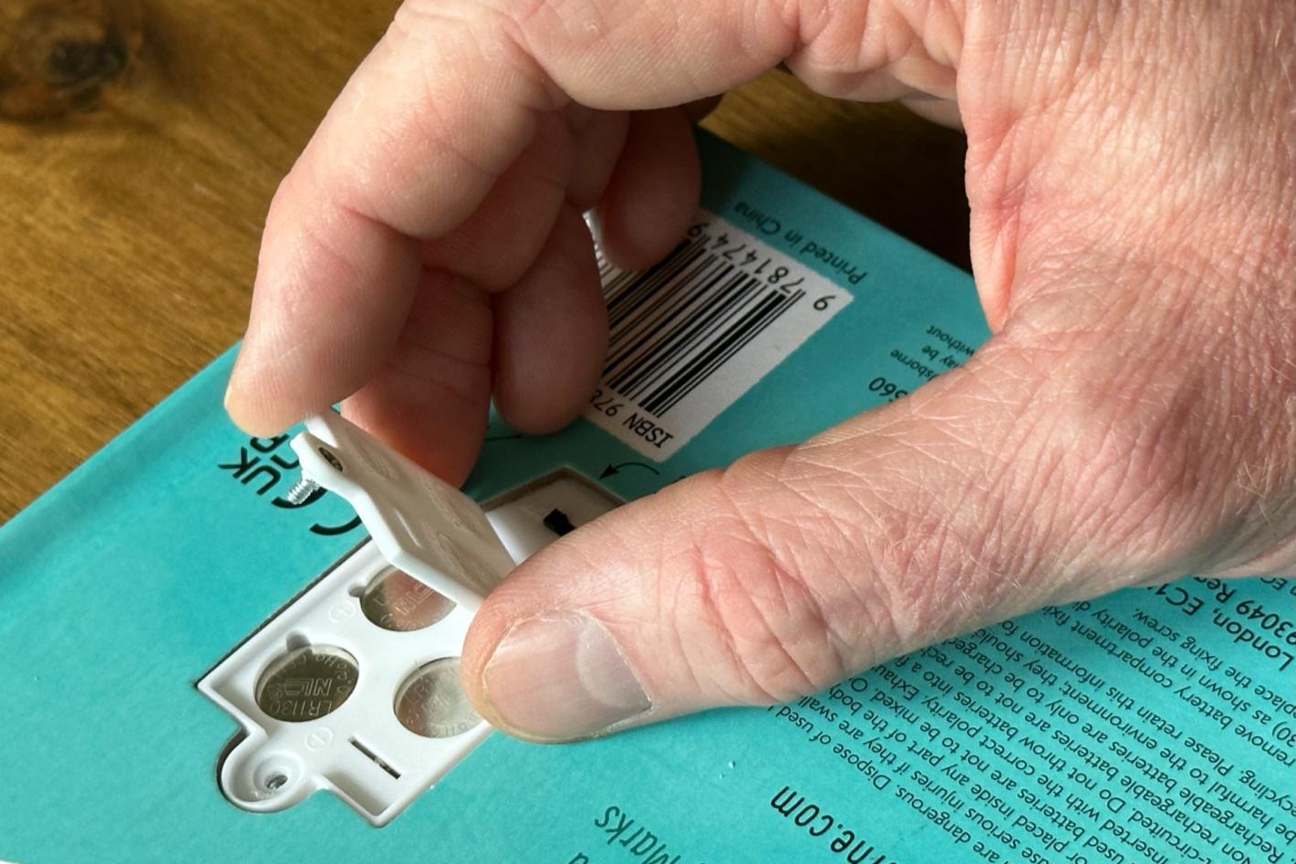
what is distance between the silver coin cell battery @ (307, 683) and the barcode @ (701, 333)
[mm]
63
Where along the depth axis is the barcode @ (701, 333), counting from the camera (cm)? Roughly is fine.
28
